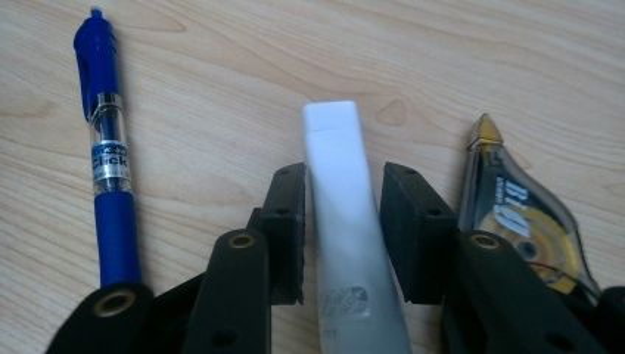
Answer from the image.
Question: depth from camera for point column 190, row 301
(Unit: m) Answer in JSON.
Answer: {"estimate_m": 0.066}

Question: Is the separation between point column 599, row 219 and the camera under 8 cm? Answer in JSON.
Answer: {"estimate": false}

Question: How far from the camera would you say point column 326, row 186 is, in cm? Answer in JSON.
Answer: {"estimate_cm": 9.1}

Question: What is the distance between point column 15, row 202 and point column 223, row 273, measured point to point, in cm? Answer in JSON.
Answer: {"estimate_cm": 10.5}

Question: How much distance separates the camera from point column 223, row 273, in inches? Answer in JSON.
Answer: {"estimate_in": 2.4}

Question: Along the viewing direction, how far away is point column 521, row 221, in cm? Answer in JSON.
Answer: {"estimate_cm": 10.3}

